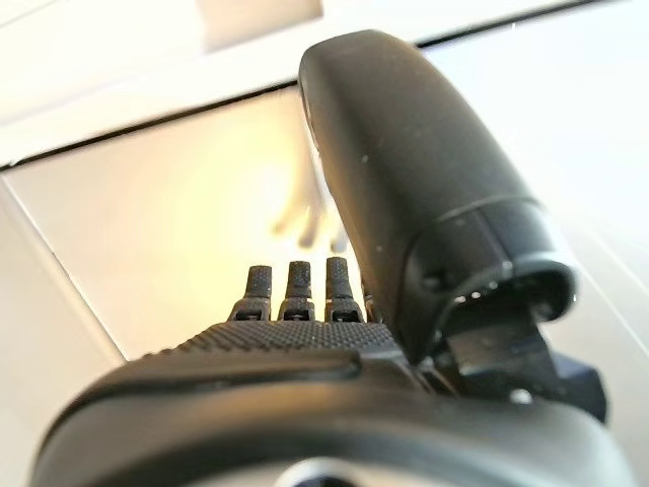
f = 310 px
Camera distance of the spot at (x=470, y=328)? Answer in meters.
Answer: 0.053 meters
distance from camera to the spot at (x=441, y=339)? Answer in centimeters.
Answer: 5.3 centimeters
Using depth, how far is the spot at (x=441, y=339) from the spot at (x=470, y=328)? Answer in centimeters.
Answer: 0.5 centimeters
